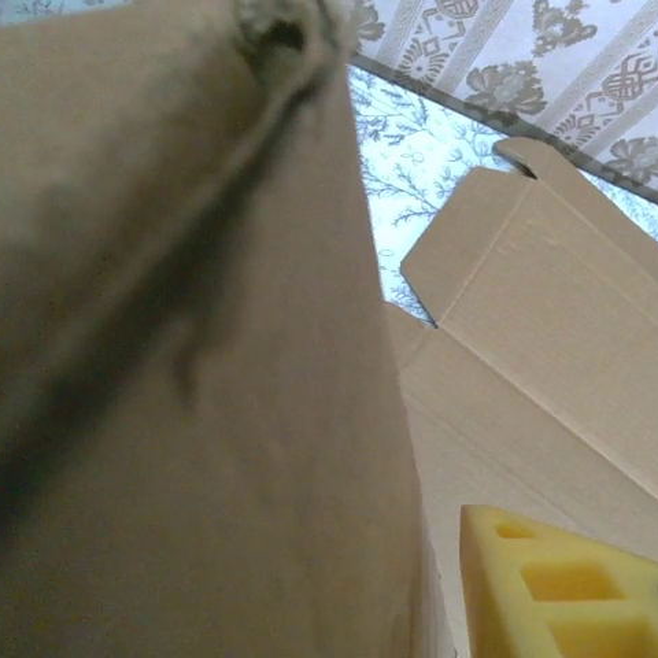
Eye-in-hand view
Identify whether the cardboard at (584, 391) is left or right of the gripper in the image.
Right
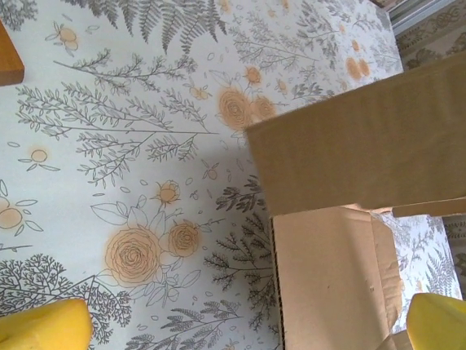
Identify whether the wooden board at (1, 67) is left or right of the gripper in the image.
Left
